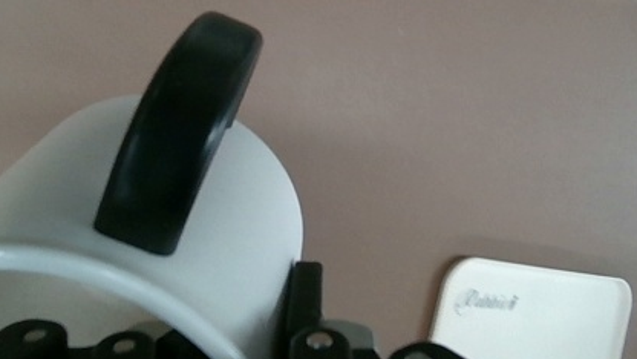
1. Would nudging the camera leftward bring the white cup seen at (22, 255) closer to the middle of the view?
Yes
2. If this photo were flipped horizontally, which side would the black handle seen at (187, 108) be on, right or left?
Right
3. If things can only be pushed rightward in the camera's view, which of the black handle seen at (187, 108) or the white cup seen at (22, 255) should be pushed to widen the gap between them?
The black handle
